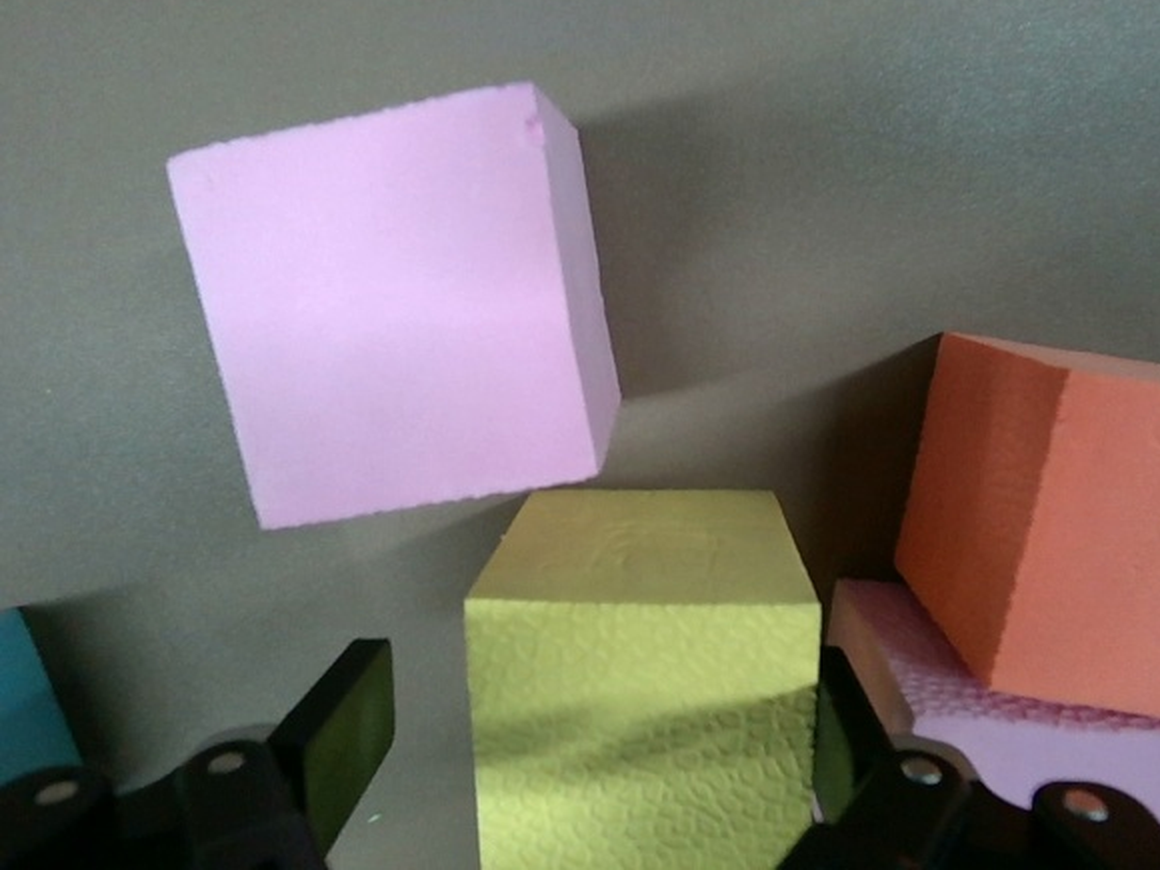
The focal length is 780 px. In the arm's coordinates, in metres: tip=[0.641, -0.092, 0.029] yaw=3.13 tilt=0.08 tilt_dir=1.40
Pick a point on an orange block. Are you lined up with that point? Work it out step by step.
Orange block: at (1091, 533)
Spot straight below the gripper: (597, 691)
Offset right in the image: about 0.088 m
Offset up in the image: about 0.042 m
Image right, in the arm's axes = (cos(yaw), sin(yaw)) = (cos(3.13), sin(3.13)) = (-1.000, 0.012)
Image up, in the arm's axes = (-sin(yaw), cos(yaw)) = (-0.012, -1.000)
Move = offset right * image right + offset up * image up = 0.088 * (-1.000, 0.012) + 0.042 * (-0.012, -1.000) = (-0.089, -0.041) m
New position = tip + move = (0.641, -0.092) + (-0.089, -0.041) = (0.552, -0.133) m
Distance to move = sqrt((-0.089)^2 + (-0.041)^2) = 0.098 m
Lined up (within 0.02 m)? 0.098 >= 0.02, so no
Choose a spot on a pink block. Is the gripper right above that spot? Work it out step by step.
Pink block: at (391, 301)
Spot straight below the gripper: (597, 691)
Offset right in the image: about -0.028 m
Offset up in the image: about 0.085 m
Image right, in the arm's axes = (cos(yaw), sin(yaw)) = (cos(3.13), sin(3.13)) = (-1.000, 0.012)
Image up, in the arm's axes = (-sin(yaw), cos(yaw)) = (-0.012, -1.000)
Move = offset right * image right + offset up * image up = -0.028 * (-1.000, 0.012) + 0.085 * (-0.012, -1.000) = (0.027, -0.085) m
New position = tip + move = (0.641, -0.092) + (0.027, -0.085) = (0.668, -0.177) m
Distance to move = sqrt(0.027^2 + (-0.085)^2) = 0.089 m
Lined up (within 0.02 m)? 0.089 >= 0.02, so no
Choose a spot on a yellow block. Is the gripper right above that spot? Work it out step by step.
Yellow block: at (645, 679)
Spot straight below the gripper: (597, 691)
Offset right in the image: about 0.011 m
Offset up in the image: about 0.021 m
Image right, in the arm's axes = (cos(yaw), sin(yaw)) = (cos(3.13), sin(3.13)) = (-1.000, 0.012)
Image up, in the arm's axes = (-sin(yaw), cos(yaw)) = (-0.012, -1.000)
Move = offset right * image right + offset up * image up = 0.011 * (-1.000, 0.012) + 0.021 * (-0.012, -1.000) = (-0.011, -0.021) m
New position = tip + move = (0.641, -0.092) + (-0.011, -0.021) = (0.630, -0.113) m
Distance to move = sqrt((-0.011)^2 + (-0.021)^2) = 0.024 m
Lined up (within 0.02 m)? 0.024 >= 0.02, so no
